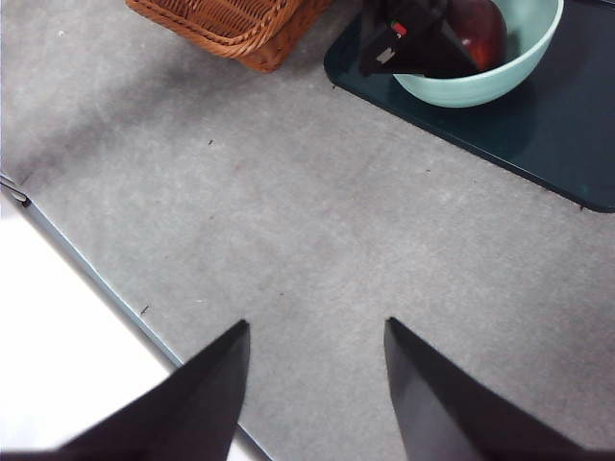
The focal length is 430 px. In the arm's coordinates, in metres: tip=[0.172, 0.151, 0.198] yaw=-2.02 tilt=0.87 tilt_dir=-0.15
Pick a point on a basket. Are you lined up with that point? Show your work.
Basket: pixel (257, 33)
Where the gripper would land if lowered straight down: (404, 393)
Gap right in the picture ≈ -0.084 m
Gap up in the picture ≈ 0.262 m
Picture right, in the arm's axes = (cos(yaw), sin(yaw)) = (cos(-2.02), sin(-2.02)) = (-0.434, -0.901)
Picture up, in the arm's axes = (-sin(yaw), cos(yaw)) = (0.901, -0.434)
Move = gap right × picture right + gap up × picture up = -0.084 × (-0.434, -0.901) + 0.262 × (0.901, -0.434) = (0.273, -0.038) m
Goal = tip + move = (0.172, 0.151) + (0.273, -0.038) = (0.445, 0.113) m
Length of the move = √(0.273² + (-0.038)²) = 0.276 m
Lined up (within 0.02 m)? 0.276 ≥ 0.02, so no
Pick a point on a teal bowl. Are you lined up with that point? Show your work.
Teal bowl: pixel (532, 19)
Where the gripper would land if lowered straight down: (404, 393)
Gap right in the picture ≈ 0.113 m
Gap up in the picture ≈ 0.236 m
Picture right, in the arm's axes = (cos(yaw), sin(yaw)) = (cos(-2.02), sin(-2.02)) = (-0.434, -0.901)
Picture up, in the arm's axes = (-sin(yaw), cos(yaw)) = (0.901, -0.434)
Move = gap right × picture right + gap up × picture up = 0.113 × (-0.434, -0.901) + 0.236 × (0.901, -0.434) = (0.164, -0.204) m
Goal = tip + move = (0.172, 0.151) + (0.164, -0.204) = (0.336, -0.053) m
Length of the move = √(0.164² + (-0.204)²) = 0.262 m
Lined up (within 0.02 m)? 0.262 ≥ 0.02, so no
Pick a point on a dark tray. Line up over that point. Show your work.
Dark tray: pixel (548, 132)
Where the gripper would land if lowered straight down: (404, 393)
Gap right in the picture ≈ 0.114 m
Gap up in the picture ≈ 0.171 m
Picture right, in the arm's axes = (cos(yaw), sin(yaw)) = (cos(-2.02), sin(-2.02)) = (-0.434, -0.901)
Picture up, in the arm's axes = (-sin(yaw), cos(yaw)) = (0.901, -0.434)
Move = gap right × picture right + gap up × picture up = 0.114 × (-0.434, -0.901) + 0.171 × (0.901, -0.434) = (0.105, -0.177) m
Goal = tip + move = (0.172, 0.151) + (0.105, -0.177) = (0.277, -0.026) m
Length of the move = √(0.105² + (-0.177)²) = 0.206 m
Lined up to begin with (within 0.02 m)? 0.206 ≥ 0.02, so no
